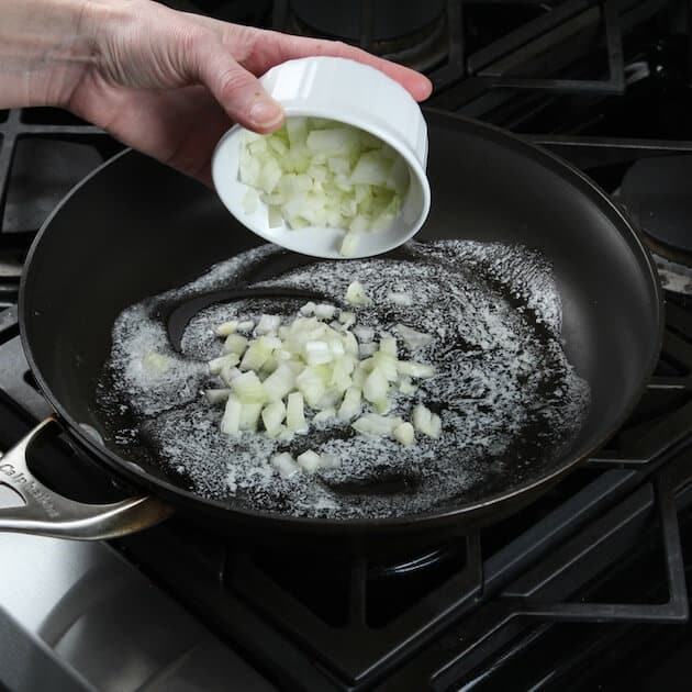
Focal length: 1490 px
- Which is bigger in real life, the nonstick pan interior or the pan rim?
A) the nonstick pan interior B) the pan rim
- A)
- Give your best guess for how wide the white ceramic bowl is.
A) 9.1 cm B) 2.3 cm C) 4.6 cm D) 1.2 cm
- A)
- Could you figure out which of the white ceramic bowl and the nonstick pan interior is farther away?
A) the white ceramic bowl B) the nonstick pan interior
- B)
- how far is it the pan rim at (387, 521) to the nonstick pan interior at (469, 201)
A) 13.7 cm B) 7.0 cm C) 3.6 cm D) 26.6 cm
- D)
